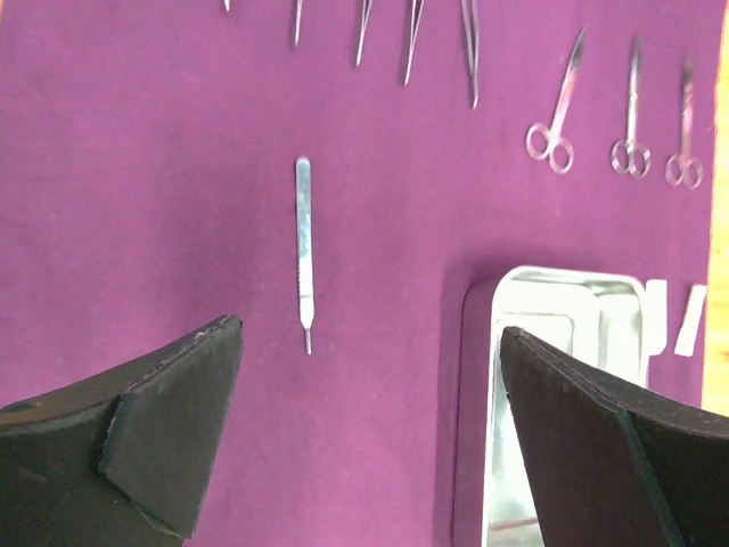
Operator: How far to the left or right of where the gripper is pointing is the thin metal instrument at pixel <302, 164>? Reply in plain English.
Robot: 4.9 centimeters left or so.
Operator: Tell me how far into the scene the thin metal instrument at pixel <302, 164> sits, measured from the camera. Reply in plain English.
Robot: The camera is 29.4 centimeters from the thin metal instrument at pixel <302, 164>.
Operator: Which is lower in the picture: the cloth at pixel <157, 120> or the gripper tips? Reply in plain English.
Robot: In the picture, the gripper tips appear lower than the cloth at pixel <157, 120>.
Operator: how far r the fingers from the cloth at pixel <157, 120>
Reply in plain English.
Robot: About 20.1 centimeters.
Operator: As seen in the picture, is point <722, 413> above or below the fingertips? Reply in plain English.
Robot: In the picture, point <722, 413> is below the fingertips.
